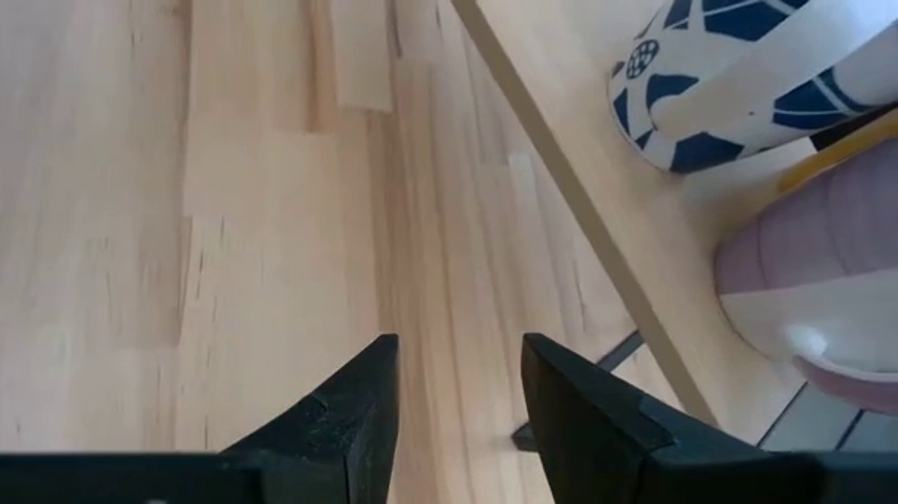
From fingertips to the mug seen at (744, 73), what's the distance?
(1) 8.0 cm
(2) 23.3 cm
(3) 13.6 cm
3
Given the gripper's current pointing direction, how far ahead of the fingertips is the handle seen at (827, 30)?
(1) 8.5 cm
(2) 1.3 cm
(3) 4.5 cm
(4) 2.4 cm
3
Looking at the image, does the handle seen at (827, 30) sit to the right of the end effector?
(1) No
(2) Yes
2
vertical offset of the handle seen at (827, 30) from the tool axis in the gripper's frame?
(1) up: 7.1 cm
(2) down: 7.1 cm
1
